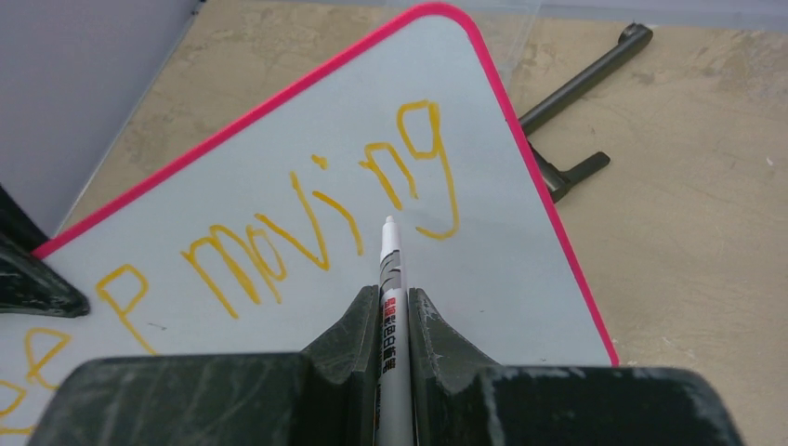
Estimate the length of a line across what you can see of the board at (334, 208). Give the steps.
Real size ≈ 27.5 cm
Endpoints: (40, 248), (541, 181)
Size in pixels = √((541 - 40)² + (248 - 181)²) = 505 px
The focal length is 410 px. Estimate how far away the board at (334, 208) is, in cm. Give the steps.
Distance from the camera = focal length × real size / size in pixels = 410 × 27.5 / 505 = 22.3 cm
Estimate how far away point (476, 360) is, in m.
0.081
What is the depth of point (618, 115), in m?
0.404
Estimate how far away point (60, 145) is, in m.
0.629
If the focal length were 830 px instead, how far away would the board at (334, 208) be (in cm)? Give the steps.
Distance from the camera = focal length × real size / size in pixels = 830 × 27.5 / 505 = 45.2 cm
